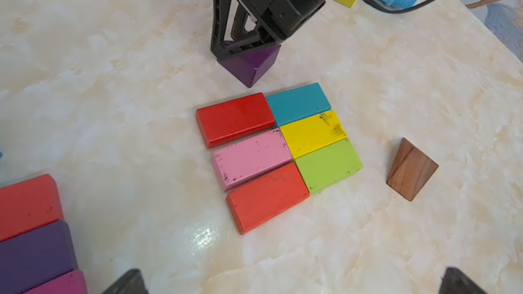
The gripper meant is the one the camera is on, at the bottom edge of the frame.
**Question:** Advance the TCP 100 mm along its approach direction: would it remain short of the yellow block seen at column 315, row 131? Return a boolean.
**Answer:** true

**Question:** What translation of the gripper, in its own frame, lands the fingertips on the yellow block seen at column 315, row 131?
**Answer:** Shift 0.7 in right, 1.8 in down and 6.9 in forward.

